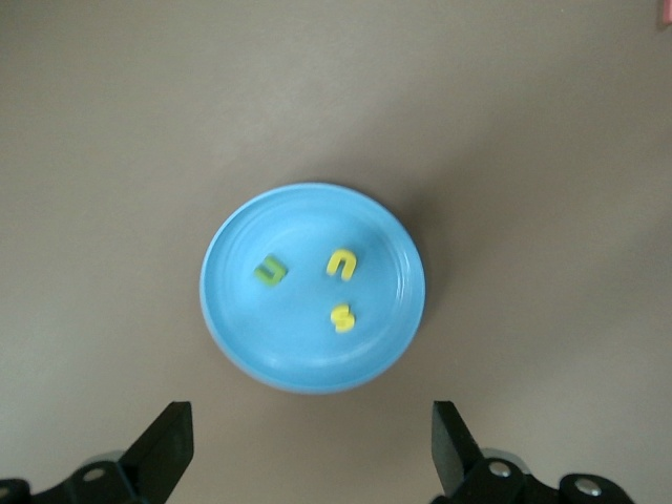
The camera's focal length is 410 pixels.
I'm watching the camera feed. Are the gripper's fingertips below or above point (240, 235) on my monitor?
Below.
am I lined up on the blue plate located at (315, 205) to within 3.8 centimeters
Nope.
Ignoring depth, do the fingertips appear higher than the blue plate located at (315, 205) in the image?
Nope.
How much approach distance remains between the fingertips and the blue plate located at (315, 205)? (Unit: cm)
19.3 centimeters.
